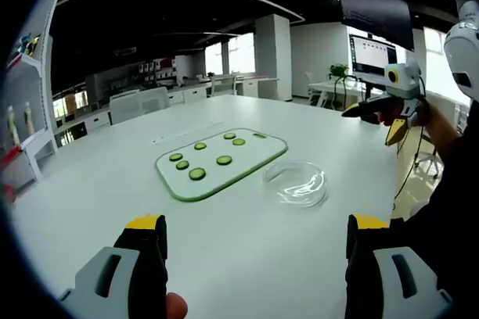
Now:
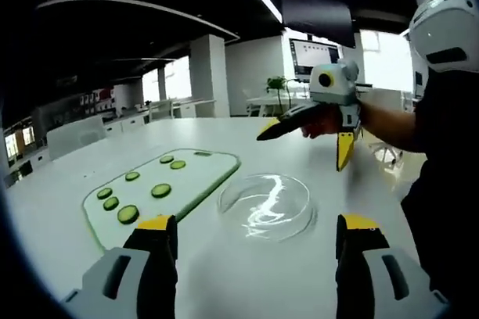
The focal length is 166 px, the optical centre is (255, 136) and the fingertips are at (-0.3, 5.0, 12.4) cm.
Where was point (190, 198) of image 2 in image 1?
[245, 169]
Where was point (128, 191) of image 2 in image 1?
[197, 158]
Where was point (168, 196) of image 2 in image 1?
[229, 165]
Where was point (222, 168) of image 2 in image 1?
[273, 150]
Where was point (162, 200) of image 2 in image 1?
[224, 167]
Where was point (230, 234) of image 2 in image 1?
[268, 198]
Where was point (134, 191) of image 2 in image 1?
[202, 158]
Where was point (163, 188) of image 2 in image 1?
[226, 159]
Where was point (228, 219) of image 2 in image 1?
[269, 187]
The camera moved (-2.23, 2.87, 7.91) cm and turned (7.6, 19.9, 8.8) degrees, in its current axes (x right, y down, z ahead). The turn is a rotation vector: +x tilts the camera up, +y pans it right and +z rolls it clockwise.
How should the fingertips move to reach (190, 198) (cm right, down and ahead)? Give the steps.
Same point in image 1: (245, 169)
Lens distortion: too large to triangulate
Depth ≈ 19.6 cm
Right of the camera ≈ -8.6 cm
Down from the camera ≈ 8.2 cm
From the fingertips = (right, down, depth) - fingertips = (-8.6, 8.2, 19.6) - (-0.3, 5.0, 12.4) = (-8.3, 3.2, 7.2) cm
Between the fingers? no
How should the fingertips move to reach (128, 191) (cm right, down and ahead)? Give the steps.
Same point in image 1: (197, 158)
Lens distortion: too large to triangulate
Depth ≈ 20.0 cm
Right of the camera ≈ -20.7 cm
Down from the camera ≈ 9.0 cm
From the fingertips = (right, down, depth) - fingertips = (-20.7, 9.0, 20.0) - (-0.3, 5.0, 12.4) = (-20.4, 4.0, 7.6) cm
Between the fingers? no
